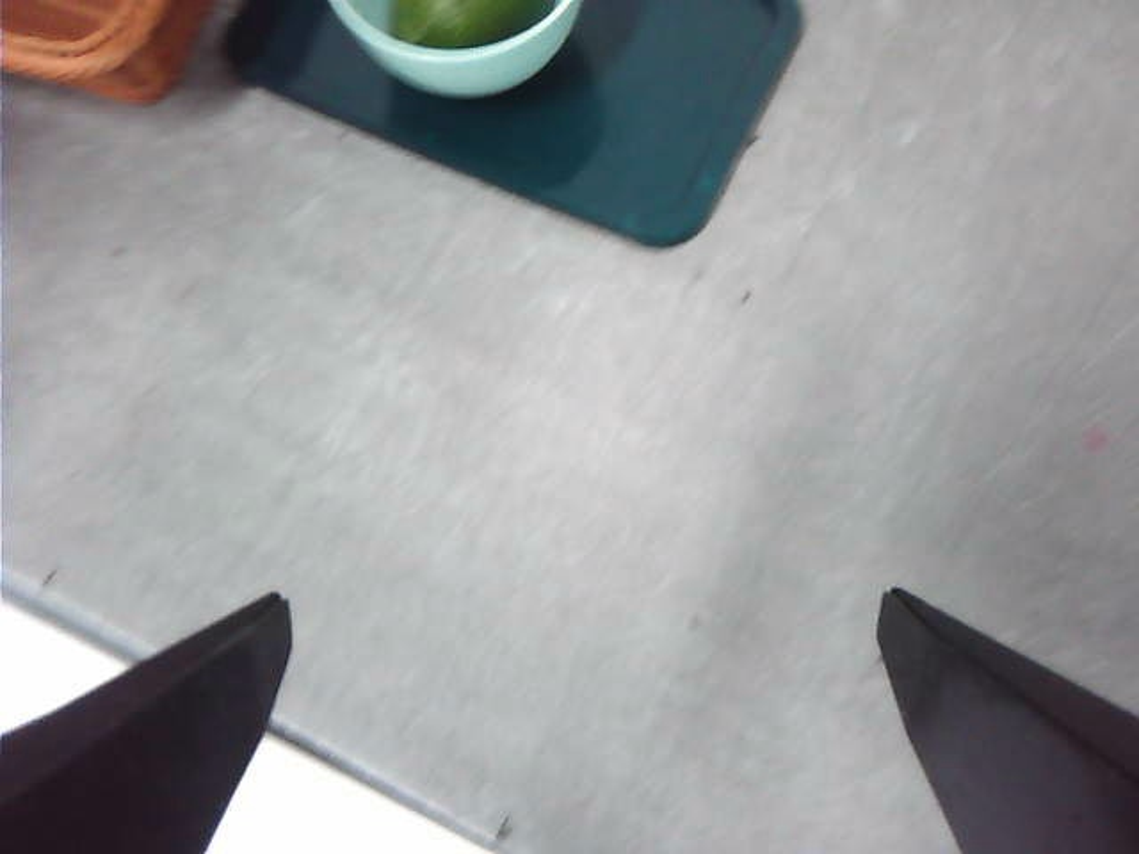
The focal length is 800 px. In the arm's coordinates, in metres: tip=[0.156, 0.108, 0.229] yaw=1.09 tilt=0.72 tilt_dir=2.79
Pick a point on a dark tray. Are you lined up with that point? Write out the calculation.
Dark tray: pixel (623, 137)
Where the gripper would land if lowered straight down: (636, 677)
Offset right in the image ≈ -0.003 m
Offset up in the image ≈ 0.253 m
Image right, in the arm's axes = (cos(yaw), sin(yaw)) = (cos(1.09), sin(1.09)) = (0.462, 0.887)
Image up, in the arm's axes = (-sin(yaw), cos(yaw)) = (-0.887, 0.462)
Move = offset right × image right + offset up × image up = -0.003 × (0.462, 0.887) + 0.253 × (-0.887, 0.462) = (-0.226, 0.114) m
Target = tip + move = (0.156, 0.108) + (-0.226, 0.114) = (-0.070, 0.222) m
Distance to move = √((-0.226)² + 0.114²) = 0.253 m
Lined up (within 0.02 m)? 0.253 ≥ 0.02, so no
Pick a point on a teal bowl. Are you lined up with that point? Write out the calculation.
Teal bowl: pixel (456, 72)
Where the gripper would land if lowered straight down: (636, 677)
Offset right in the image ≈ -0.073 m
Offset up in the image ≈ 0.248 m
Image right, in the arm's axes = (cos(yaw), sin(yaw)) = (cos(1.09), sin(1.09)) = (0.462, 0.887)
Image up, in the arm's axes = (-sin(yaw), cos(yaw)) = (-0.887, 0.462)
Move = offset right × image right + offset up × image up = -0.073 × (0.462, 0.887) + 0.248 × (-0.887, 0.462) = (-0.254, 0.050) m
Target = tip + move = (0.156, 0.108) + (-0.254, 0.050) = (-0.098, 0.158) m
Distance to move = √((-0.254)² + 0.050²) = 0.259 m
Lined up (within 0.02 m)? 0.259 ≥ 0.02, so no
